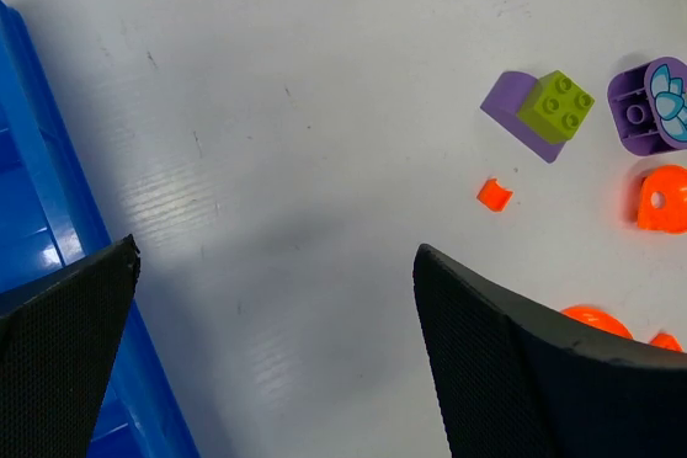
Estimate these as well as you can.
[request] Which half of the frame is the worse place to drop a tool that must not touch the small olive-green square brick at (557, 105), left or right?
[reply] Right
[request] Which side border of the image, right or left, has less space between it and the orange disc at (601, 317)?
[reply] Right
